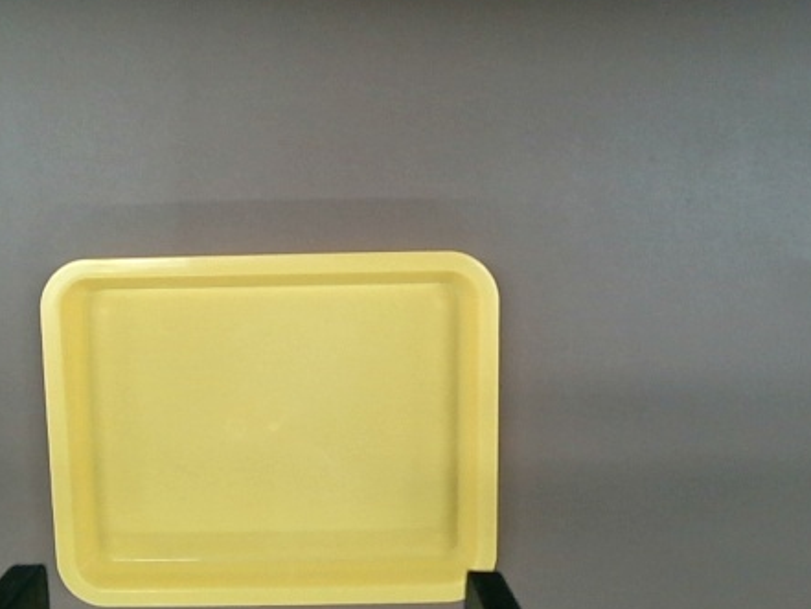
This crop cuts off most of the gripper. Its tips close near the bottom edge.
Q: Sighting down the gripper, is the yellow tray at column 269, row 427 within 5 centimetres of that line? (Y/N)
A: N
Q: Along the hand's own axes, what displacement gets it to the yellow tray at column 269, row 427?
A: left: 1.8 centimetres, down: 6.2 centimetres, forward: 38.5 centimetres
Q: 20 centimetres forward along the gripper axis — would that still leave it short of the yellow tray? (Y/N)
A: Y
